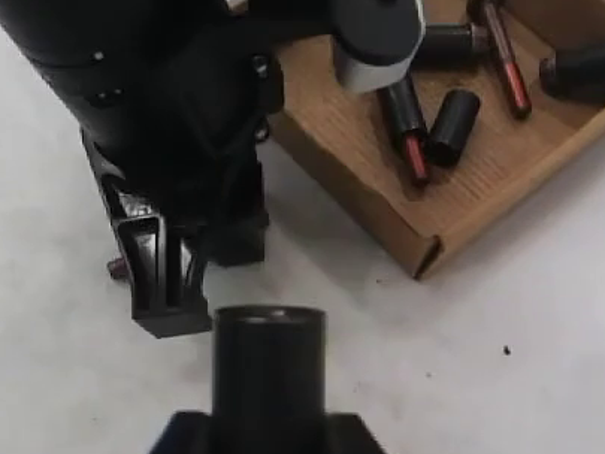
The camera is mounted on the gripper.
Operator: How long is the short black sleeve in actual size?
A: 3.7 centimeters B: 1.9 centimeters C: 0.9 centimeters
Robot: A
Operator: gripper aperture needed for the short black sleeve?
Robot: 1.7 centimeters
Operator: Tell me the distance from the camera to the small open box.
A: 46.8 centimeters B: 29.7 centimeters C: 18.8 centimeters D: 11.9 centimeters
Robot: B
